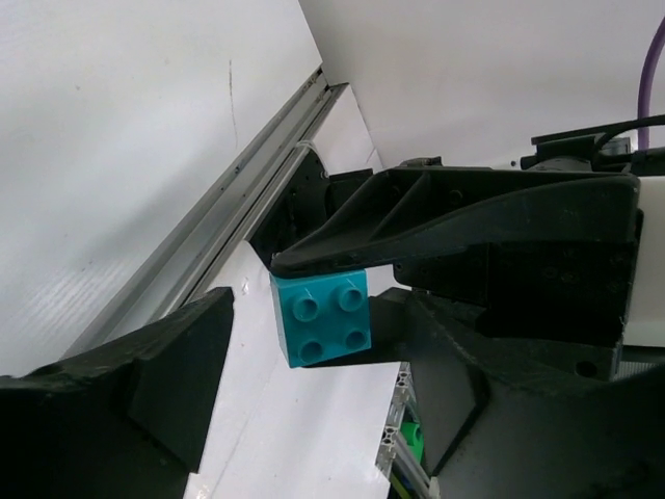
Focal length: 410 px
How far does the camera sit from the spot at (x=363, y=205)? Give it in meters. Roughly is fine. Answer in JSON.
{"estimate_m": 0.18}
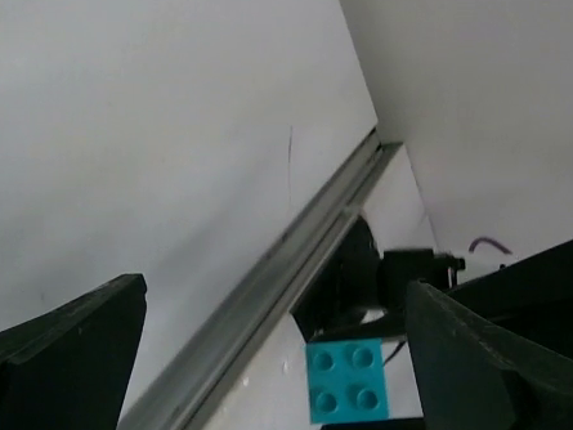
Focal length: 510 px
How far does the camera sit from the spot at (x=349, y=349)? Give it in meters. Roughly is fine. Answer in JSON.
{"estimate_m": 0.21}
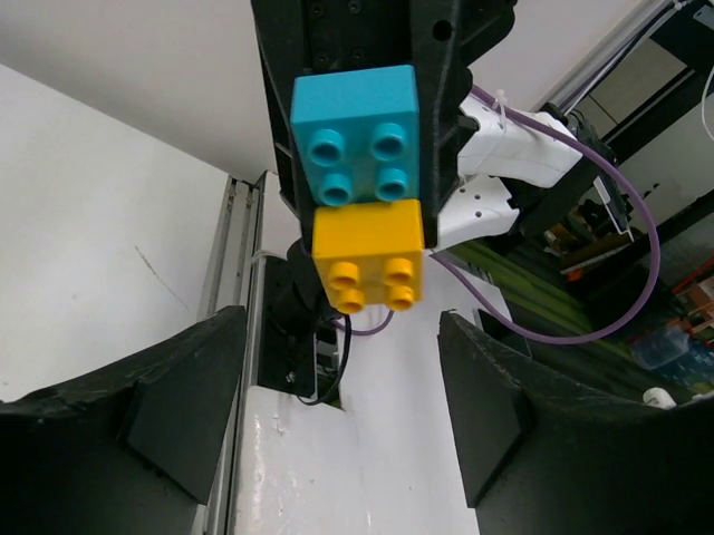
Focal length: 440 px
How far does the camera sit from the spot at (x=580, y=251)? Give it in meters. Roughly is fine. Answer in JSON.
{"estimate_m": 4.29}
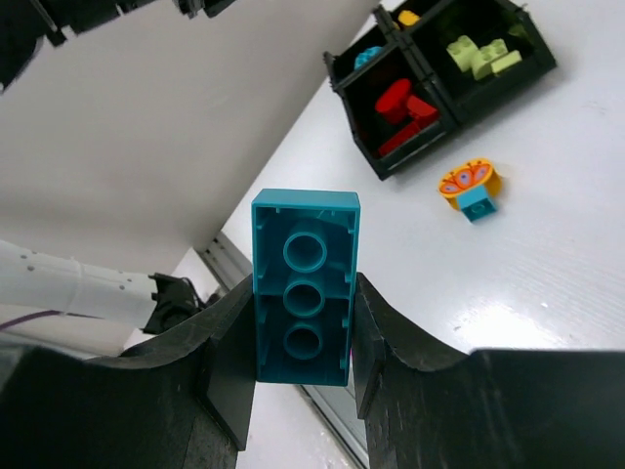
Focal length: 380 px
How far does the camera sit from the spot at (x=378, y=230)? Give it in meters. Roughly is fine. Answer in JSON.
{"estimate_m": 0.52}
